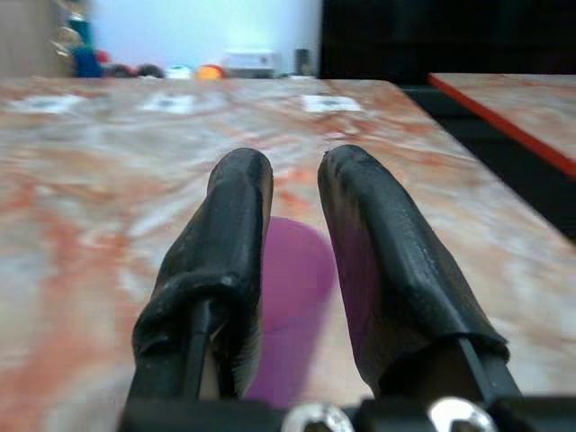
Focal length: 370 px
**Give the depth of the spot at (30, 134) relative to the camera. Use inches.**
21.3

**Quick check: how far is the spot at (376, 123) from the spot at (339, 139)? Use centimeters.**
10.8

